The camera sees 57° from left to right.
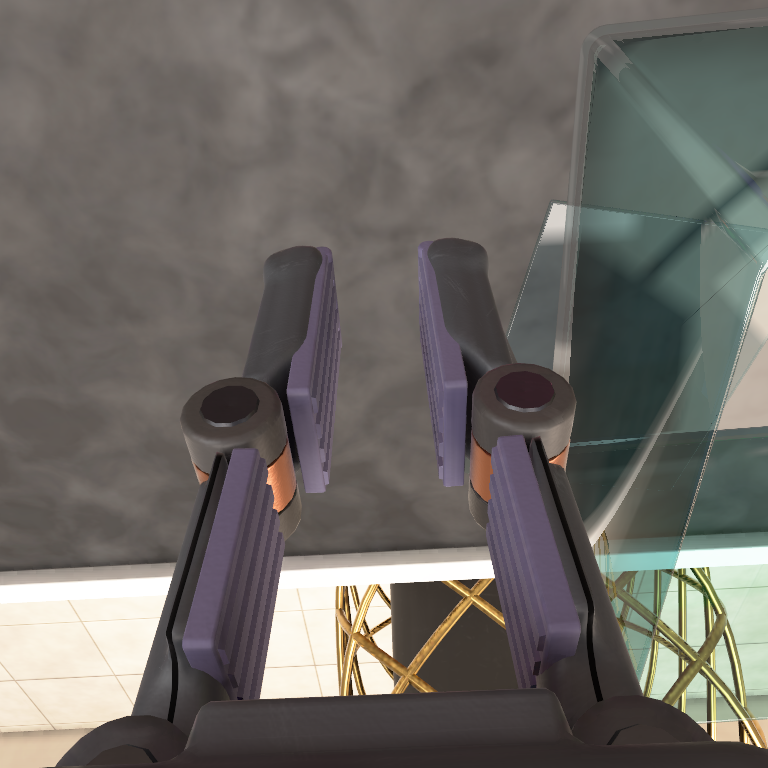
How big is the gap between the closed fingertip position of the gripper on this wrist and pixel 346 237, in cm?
23.3

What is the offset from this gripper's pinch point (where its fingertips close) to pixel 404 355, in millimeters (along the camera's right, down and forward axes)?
(13, -7, 274)

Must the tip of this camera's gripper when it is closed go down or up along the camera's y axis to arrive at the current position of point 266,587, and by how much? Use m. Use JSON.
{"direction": "down", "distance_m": 0.038}

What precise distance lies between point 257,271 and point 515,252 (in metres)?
0.135

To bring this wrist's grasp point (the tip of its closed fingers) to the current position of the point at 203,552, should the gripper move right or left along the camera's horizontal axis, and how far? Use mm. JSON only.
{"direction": "left", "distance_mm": 21}

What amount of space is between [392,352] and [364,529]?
166 millimetres

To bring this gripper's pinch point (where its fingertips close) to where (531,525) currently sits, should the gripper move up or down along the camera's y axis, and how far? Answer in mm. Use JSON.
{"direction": "down", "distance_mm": 26}

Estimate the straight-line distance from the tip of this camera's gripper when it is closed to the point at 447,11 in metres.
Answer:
0.214

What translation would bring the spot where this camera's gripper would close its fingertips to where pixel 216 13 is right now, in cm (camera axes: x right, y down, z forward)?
(-6.8, -14.3, 15.3)

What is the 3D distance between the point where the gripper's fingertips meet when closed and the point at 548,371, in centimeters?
4.1

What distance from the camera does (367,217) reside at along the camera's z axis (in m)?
0.352

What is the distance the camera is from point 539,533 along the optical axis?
0.085 meters

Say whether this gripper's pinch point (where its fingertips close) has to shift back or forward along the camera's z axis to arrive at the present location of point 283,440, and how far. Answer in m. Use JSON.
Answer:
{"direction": "back", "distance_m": 0.030}

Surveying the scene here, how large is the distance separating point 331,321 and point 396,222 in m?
0.232

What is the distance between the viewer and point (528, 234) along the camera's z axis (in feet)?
1.181

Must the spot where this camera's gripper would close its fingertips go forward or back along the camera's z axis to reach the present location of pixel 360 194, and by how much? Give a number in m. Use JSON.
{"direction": "forward", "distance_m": 0.207}

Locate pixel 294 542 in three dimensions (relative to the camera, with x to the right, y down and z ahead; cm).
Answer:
(-6.7, 11.8, 52.3)

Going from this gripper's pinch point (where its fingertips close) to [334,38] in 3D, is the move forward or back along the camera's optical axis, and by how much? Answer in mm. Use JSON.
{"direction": "forward", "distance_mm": 161}

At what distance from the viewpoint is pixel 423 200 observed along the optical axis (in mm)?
346

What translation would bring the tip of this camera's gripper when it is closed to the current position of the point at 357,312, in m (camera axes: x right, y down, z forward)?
(-0.014, -0.030, 0.253)
